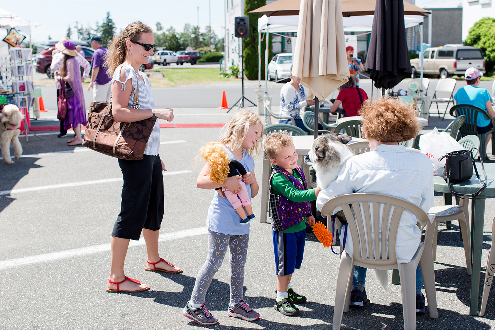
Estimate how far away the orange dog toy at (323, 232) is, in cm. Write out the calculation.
Endpoints: (313, 223), (331, 245)
Actual size ~ 18.2 cm
Size in pixels = sqrt((331 - 313)**2 + (245 - 223)**2) = 28 px
Focal length ~ 440 px
Depth = focal length * actual size / size in pixels = 440 * 18.2 / 28 = 286.0 cm
